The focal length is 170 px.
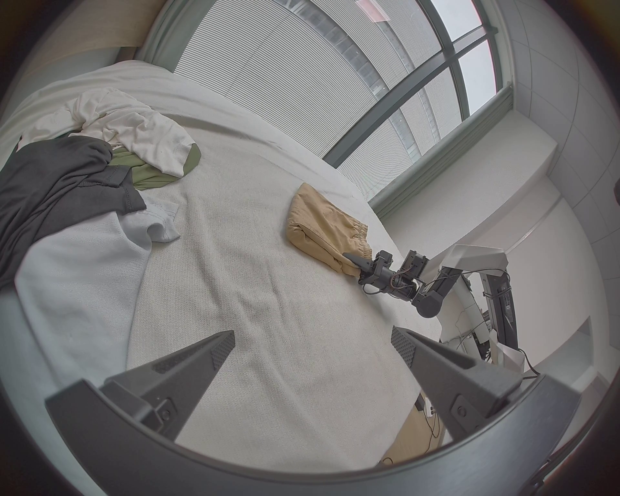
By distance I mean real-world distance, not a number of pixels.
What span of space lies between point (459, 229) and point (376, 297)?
1.80 meters

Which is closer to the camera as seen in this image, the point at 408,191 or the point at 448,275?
the point at 448,275

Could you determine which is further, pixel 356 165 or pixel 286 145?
pixel 356 165

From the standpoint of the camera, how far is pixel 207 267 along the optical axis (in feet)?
0.62

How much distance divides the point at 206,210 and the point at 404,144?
1810mm

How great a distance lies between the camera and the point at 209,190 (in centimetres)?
25.8

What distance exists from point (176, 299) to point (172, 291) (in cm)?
1.0

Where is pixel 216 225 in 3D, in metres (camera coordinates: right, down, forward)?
(-0.142, -0.036, 0.233)

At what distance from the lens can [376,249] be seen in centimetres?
70.5

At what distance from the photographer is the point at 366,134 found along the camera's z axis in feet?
3.85

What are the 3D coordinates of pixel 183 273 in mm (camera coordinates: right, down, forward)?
(-146, 28, 164)

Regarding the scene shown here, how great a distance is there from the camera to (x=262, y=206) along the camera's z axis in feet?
1.10

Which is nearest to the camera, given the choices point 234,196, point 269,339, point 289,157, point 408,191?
point 269,339

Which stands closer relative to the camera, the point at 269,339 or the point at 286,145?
the point at 269,339

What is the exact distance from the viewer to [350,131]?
4.035ft

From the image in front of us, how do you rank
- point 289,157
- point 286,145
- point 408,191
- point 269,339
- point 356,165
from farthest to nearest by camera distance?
point 408,191
point 356,165
point 286,145
point 289,157
point 269,339

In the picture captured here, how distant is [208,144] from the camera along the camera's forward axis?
1.053 feet

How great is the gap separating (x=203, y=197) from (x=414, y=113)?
176.9 centimetres

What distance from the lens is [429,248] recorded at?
1661 millimetres

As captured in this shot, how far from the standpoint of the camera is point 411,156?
4.773ft

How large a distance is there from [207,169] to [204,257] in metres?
0.20

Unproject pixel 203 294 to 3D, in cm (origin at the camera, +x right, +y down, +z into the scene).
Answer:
(-12.2, 5.2, 16.9)

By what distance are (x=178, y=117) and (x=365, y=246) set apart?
588mm
